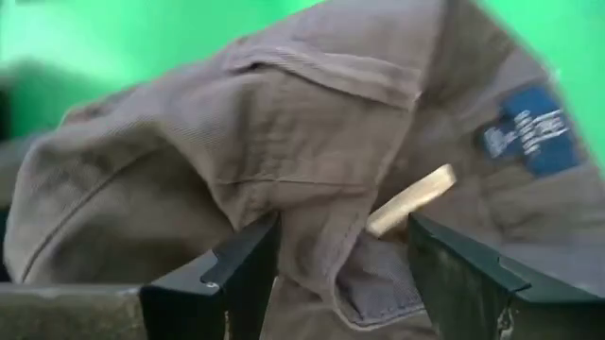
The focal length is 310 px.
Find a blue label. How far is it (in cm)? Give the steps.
Pixel: (525, 132)
Opposite edges: (506, 97), (545, 176)
Apparent size = √((545 - 506)² + (176 - 97)²) = 88 px
Actual size ≈ 4.2 cm
Distance from the camera = focal length · actual size / apparent size = 310 · 4.2 / 88 = 14.8 cm
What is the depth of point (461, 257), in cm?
6.9
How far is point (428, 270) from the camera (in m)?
0.084
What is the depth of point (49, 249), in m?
0.097
